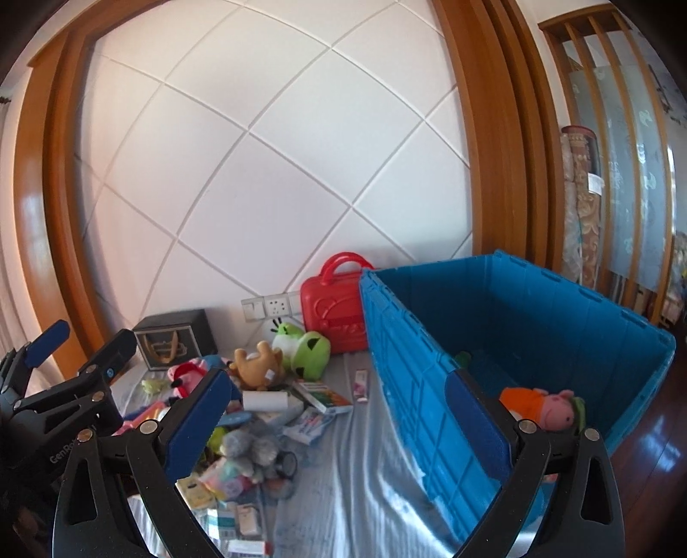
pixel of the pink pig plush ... column 543, row 406
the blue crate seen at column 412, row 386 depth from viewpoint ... 32.9 cm.
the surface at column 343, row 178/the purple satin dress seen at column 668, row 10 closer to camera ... Purple satin dress not found.
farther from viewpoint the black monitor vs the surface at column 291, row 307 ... No black monitor in this image.
